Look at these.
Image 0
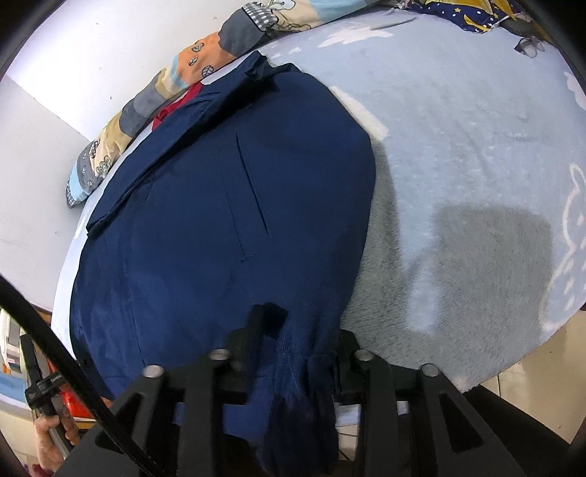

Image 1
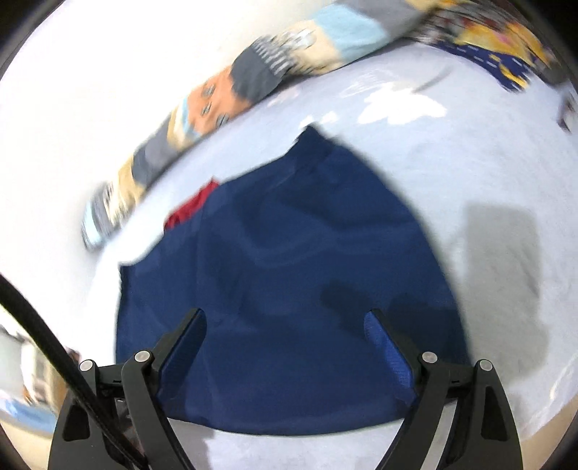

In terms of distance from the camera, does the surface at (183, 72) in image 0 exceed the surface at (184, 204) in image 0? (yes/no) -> yes
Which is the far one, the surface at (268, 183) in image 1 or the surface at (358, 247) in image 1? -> surface at (268, 183) in image 1
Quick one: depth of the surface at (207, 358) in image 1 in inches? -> 8.0
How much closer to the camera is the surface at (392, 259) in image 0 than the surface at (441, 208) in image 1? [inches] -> 2.9
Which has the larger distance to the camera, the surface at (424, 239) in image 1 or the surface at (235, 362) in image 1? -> surface at (235, 362) in image 1
